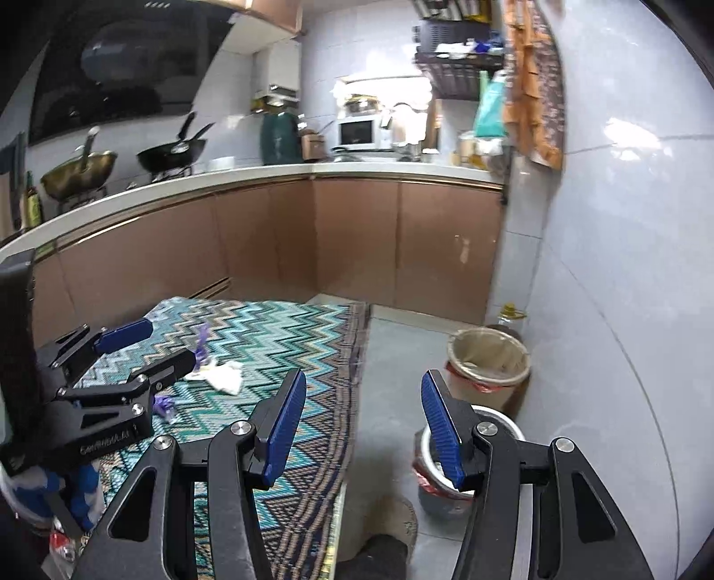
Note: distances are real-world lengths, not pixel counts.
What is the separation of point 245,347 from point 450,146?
1570 millimetres

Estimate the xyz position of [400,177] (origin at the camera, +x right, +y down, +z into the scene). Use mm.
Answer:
(158, -551, 1103)

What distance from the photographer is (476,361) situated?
0.915 meters

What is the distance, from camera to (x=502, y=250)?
935 mm

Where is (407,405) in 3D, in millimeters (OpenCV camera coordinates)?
(158, 367, 947)

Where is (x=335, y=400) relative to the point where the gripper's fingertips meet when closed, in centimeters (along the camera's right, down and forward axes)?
(-4.2, 10.3, 25.0)

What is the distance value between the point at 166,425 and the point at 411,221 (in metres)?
1.144

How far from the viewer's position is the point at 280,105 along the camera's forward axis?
1.418 metres

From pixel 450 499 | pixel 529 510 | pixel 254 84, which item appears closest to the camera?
pixel 529 510

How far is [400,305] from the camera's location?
139.0 cm

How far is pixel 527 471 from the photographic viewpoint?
0.199ft

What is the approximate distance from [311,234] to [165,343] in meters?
1.012

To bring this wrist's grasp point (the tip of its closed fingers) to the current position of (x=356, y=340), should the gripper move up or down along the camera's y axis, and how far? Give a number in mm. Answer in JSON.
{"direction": "down", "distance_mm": 31}

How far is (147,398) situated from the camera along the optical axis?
4.57 inches

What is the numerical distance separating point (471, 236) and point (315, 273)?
0.836 metres

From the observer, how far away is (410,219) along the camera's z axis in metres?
1.170

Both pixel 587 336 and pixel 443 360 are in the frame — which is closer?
pixel 587 336

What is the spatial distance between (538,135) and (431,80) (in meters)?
0.765

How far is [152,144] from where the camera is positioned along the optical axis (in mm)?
849

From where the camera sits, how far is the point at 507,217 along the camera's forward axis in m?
0.871

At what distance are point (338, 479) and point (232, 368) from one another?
0.855 ft

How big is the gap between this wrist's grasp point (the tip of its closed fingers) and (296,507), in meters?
0.225

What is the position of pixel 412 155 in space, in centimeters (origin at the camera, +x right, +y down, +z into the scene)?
(28.6, -87.2, 143.2)

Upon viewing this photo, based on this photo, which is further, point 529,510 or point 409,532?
point 409,532

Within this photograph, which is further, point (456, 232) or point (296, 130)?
point (296, 130)

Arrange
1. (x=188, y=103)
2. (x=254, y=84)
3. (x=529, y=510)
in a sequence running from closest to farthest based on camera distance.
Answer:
(x=529, y=510), (x=188, y=103), (x=254, y=84)

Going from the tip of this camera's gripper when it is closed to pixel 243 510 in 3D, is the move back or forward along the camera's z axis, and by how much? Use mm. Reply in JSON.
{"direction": "back", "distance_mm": 84}
